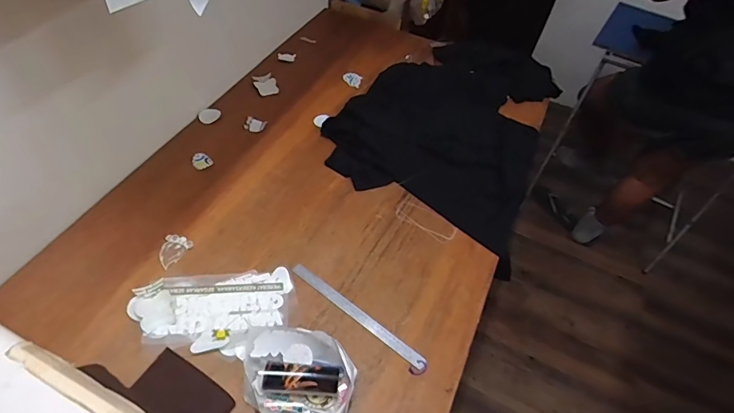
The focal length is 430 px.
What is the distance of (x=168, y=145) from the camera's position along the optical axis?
3.762 ft

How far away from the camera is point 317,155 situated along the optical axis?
3.821ft

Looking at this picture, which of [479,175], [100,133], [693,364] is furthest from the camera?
[693,364]

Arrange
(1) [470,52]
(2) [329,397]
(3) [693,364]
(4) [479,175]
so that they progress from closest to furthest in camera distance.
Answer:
(2) [329,397], (4) [479,175], (1) [470,52], (3) [693,364]

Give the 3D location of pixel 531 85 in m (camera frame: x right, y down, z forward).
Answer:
(0.538, -0.396, 1.456)

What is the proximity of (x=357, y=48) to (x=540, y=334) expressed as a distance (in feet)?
4.431

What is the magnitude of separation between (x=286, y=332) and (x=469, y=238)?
50.0 cm

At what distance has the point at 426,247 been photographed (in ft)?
3.371

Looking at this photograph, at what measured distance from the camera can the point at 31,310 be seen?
0.779m

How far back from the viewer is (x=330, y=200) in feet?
3.471

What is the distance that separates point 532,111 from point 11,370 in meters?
1.441

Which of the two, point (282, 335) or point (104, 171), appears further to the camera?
point (104, 171)

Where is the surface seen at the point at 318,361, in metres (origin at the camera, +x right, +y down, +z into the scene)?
(-0.092, 0.292, 0.802)

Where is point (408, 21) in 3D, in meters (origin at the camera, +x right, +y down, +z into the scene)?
(0.150, -0.688, 1.615)

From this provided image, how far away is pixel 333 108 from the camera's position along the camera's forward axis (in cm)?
129.2

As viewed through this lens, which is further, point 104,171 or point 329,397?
point 104,171

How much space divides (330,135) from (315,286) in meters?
0.466

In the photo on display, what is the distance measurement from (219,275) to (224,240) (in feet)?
0.307

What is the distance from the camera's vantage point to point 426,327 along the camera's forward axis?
89.6 cm

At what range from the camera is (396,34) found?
5.272 feet

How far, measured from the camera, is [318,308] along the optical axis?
890 mm

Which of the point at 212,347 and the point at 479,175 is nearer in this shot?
the point at 212,347

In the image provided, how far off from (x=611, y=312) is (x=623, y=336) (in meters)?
0.107
